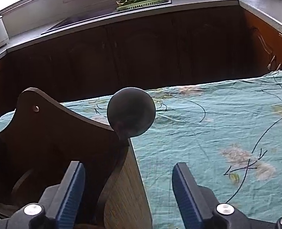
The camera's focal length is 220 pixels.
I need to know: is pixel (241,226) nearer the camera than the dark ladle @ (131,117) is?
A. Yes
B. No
A. Yes
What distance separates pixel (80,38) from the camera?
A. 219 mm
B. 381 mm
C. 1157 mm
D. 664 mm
C. 1157 mm
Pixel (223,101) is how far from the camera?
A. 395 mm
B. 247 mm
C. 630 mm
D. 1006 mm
A. 395 mm
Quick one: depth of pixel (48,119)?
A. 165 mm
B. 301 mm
A. 165 mm
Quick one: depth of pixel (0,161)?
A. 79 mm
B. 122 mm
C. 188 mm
C. 188 mm
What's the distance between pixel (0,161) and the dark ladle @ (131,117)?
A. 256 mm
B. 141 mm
B. 141 mm
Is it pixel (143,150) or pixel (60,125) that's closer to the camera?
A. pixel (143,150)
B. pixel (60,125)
B. pixel (60,125)
